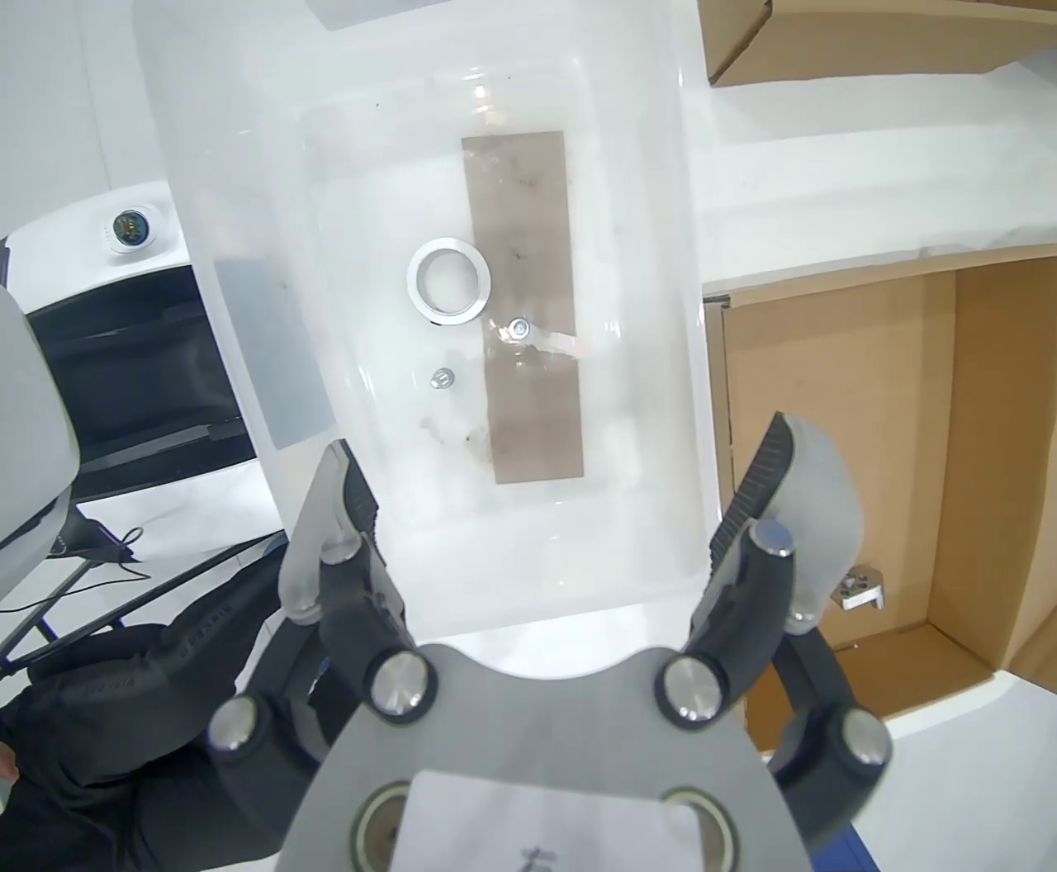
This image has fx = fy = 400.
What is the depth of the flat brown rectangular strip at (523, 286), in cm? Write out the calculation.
Physical span ≈ 21.5 cm
Edges: (512, 136), (539, 480)
Span in pixels = √((539 − 512)² + (480 − 136)²) = 345 px
Depth = focal length × physical span / span in pixels = 400 × 21.5 / 345 = 24.9 cm
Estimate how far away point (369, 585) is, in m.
0.078
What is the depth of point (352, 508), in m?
0.099
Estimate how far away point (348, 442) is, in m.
0.262
